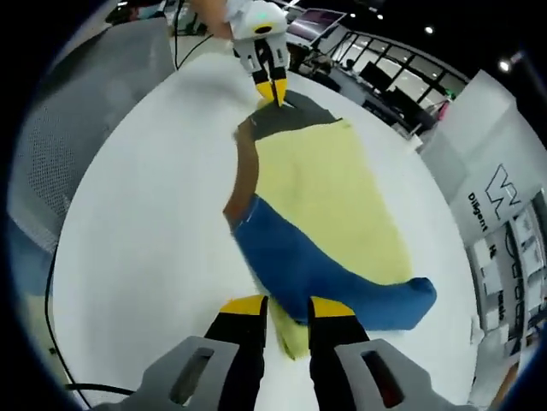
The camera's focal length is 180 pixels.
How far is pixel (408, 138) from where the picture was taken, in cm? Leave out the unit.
182.8
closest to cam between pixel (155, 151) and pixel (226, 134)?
pixel (155, 151)
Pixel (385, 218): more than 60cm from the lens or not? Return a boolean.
False
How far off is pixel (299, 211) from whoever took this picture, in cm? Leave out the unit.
18.3
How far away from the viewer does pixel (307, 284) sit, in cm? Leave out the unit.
14.2
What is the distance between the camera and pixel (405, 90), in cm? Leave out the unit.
255.2
